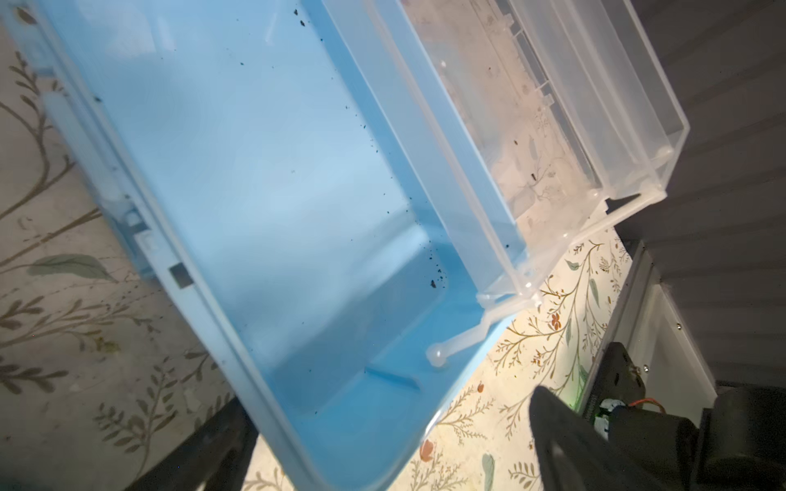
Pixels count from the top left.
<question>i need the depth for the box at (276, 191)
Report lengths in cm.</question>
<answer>16.9 cm</answer>
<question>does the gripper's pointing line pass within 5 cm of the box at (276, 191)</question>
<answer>No</answer>
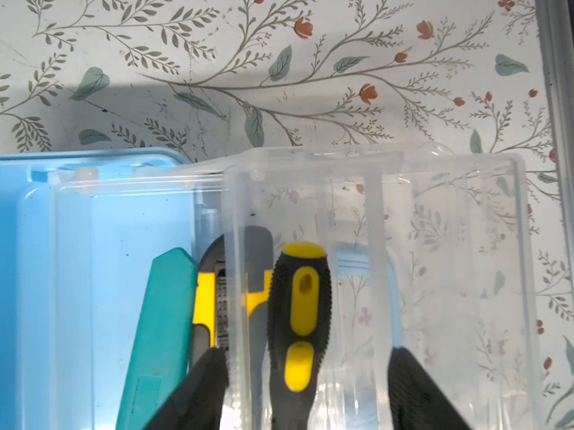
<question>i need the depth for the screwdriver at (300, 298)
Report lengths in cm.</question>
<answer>11.6 cm</answer>
